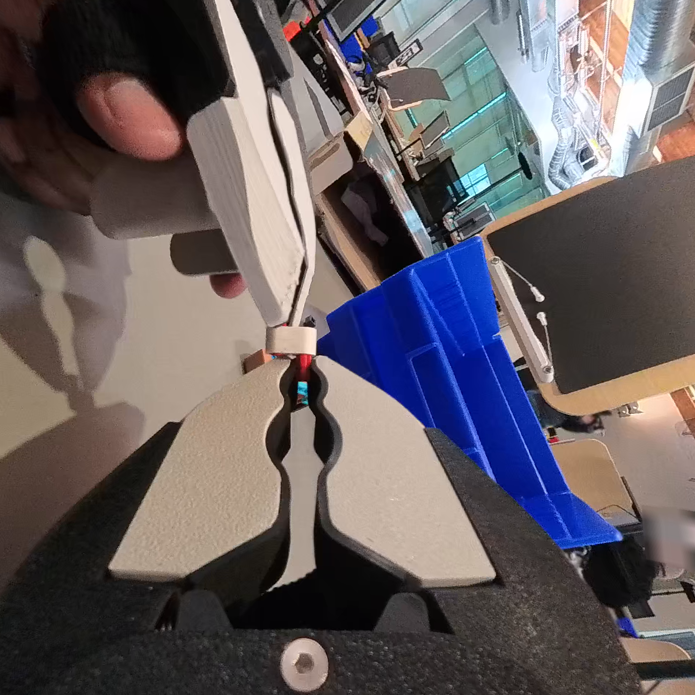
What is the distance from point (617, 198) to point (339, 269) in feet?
1.542

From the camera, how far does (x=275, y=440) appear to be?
0.095 meters

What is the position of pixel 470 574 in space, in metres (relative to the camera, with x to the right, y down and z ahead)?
(0.019, 0.037, 0.064)

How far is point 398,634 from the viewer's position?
1.99 inches

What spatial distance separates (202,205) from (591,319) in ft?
2.160

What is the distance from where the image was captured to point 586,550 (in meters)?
1.852

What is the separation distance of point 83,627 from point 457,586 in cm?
5.6

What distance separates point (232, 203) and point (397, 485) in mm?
80

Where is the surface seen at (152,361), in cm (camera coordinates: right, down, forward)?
(-9.8, 0.7, 19.0)

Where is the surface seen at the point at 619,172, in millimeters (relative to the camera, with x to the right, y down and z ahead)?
(3108, -1986, 5281)

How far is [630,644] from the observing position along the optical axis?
1533 mm

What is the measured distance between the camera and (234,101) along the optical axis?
101 mm

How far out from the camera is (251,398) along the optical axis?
0.102 meters

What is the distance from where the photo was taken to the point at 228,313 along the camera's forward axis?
0.264 meters

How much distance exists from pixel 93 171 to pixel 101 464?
0.357 feet

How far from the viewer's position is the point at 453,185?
4140 millimetres

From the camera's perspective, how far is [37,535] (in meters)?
0.115

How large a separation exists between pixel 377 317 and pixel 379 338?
17 mm
